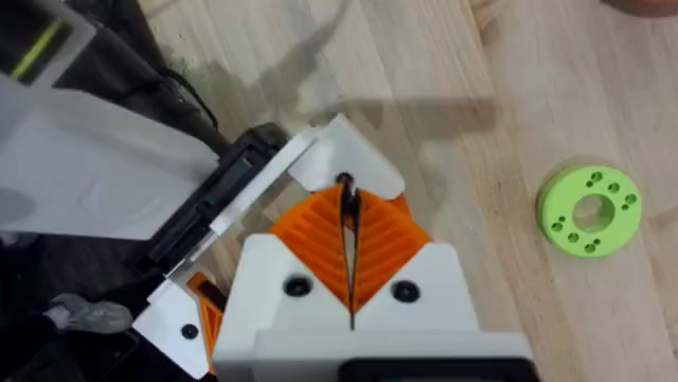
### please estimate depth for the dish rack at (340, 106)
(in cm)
No dish rack in this image

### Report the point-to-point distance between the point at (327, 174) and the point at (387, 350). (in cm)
11.7

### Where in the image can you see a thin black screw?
(346, 205)

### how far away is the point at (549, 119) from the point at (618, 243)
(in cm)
13.2

